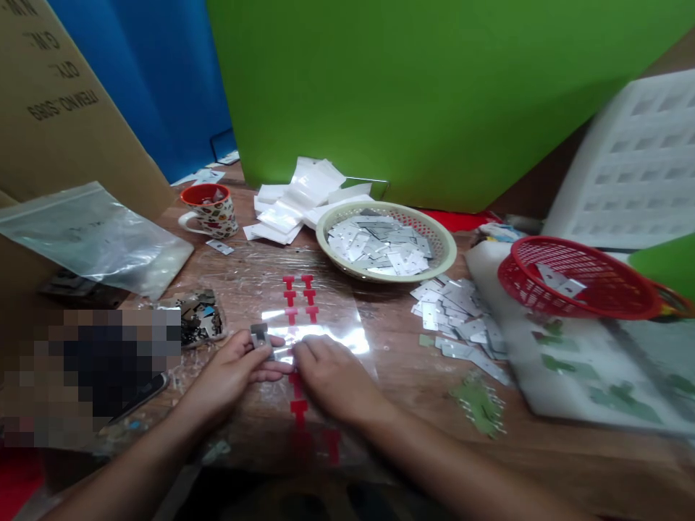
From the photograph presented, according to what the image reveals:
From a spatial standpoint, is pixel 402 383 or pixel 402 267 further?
pixel 402 267

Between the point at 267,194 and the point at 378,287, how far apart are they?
355 millimetres

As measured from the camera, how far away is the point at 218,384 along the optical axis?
0.697ft

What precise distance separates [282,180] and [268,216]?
169mm

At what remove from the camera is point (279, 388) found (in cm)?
28.7

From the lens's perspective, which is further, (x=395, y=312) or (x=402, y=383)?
(x=395, y=312)

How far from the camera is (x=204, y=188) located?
364 millimetres

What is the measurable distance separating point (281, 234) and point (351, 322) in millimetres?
254

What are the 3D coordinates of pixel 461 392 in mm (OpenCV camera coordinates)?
(148, 234, 339)

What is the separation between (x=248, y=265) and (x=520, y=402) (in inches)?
18.77

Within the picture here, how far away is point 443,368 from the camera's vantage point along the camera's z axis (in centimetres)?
35.4

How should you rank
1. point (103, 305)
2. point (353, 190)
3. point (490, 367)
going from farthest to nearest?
point (353, 190)
point (490, 367)
point (103, 305)

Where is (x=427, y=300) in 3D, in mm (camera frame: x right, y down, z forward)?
(134, 92, 427)

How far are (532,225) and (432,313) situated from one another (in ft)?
1.369

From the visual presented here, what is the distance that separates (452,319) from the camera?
0.406 metres

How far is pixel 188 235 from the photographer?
1.376 ft

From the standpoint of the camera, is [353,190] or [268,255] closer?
[268,255]

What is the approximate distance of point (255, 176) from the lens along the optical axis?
1.668 feet

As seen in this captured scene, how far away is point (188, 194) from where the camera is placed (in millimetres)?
353

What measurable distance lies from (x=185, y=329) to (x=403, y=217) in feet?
1.487

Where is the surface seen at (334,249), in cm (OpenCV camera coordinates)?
(-2.5, -2.6, 39.8)

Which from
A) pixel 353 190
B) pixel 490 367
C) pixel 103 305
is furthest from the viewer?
pixel 353 190

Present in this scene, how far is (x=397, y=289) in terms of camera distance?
434 millimetres
